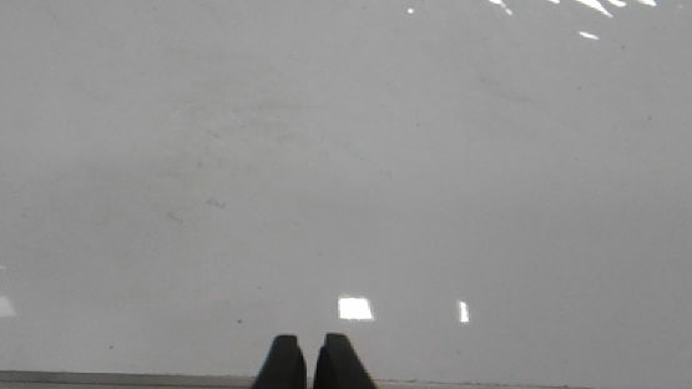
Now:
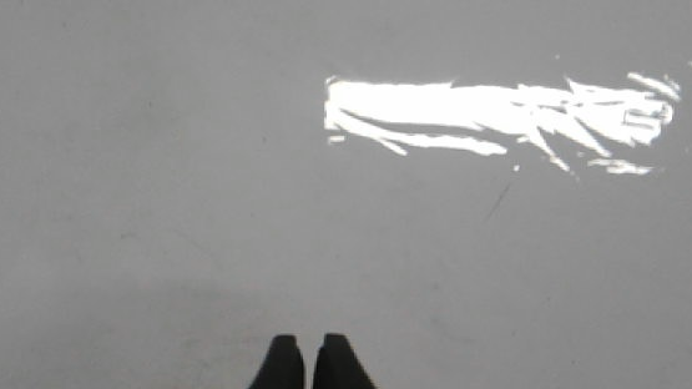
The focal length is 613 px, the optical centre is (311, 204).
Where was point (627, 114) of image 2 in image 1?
out of view
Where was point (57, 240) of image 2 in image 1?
[30, 2]
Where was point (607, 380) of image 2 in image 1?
[686, 148]
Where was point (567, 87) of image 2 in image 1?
out of view
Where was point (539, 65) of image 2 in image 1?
out of view
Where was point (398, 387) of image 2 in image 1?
[438, 163]
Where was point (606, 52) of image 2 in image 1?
out of view
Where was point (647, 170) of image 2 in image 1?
out of view
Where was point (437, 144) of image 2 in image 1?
out of view
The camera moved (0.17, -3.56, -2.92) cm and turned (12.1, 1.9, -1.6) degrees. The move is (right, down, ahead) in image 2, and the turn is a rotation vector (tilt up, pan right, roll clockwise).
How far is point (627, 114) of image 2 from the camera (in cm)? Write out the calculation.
Same point in image 1: out of view, so can't triangulate
Depth by eye ≈ 24.0 cm
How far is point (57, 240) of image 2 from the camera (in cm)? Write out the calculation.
Same point in image 1: (30, 2)
Lens distortion: small
Without the rotation = (30, 2) rotated by (-12.1, -1.9, 1.6) degrees = (23, 128)
Disparity in y = 128 - 240 = -112 px
Pixels from centre = 128 - 204 = -76 px
Depth = (focal length · move down - pixels from centre · move ahead) / disparity = (613 · (-3.56) - (-76) · (-2.92)) / (-112) = (-2182.28 - 221.92) / (-112) = -2404.2 / (-112) = 21.5 cm
